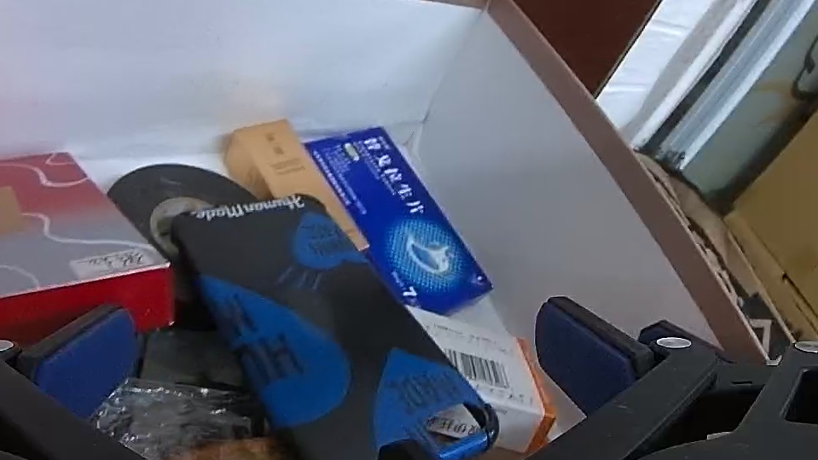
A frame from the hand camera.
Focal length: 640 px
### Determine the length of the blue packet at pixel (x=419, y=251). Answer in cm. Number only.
10.6

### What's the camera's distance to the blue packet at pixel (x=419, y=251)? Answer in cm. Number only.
30.0

